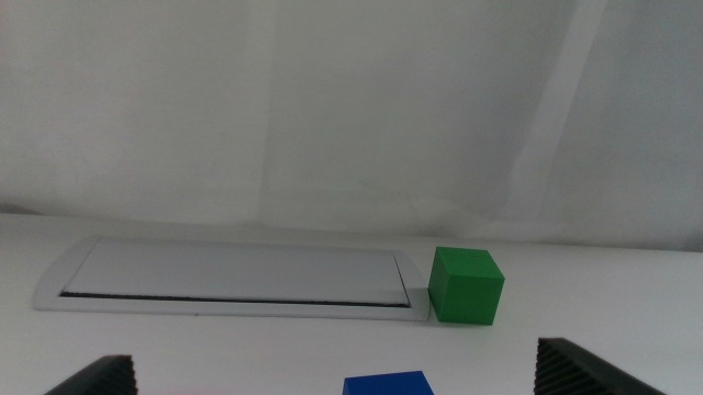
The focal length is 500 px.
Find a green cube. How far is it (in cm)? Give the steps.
Position in the image: (465, 286)
Edges: (463, 322), (469, 249)
Size in pixels = sqrt((469 - 463)^2 + (322 - 249)^2) = 73 px
Actual size: about 6.6 cm
Depth = focal length * actual size / size in pixels = 500 * 6.6 / 73 = 45.2 cm
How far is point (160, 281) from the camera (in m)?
0.441
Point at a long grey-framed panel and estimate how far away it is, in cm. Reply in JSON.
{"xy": [230, 273], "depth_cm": 46.4}
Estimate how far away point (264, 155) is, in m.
0.538
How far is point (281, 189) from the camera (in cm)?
55.7
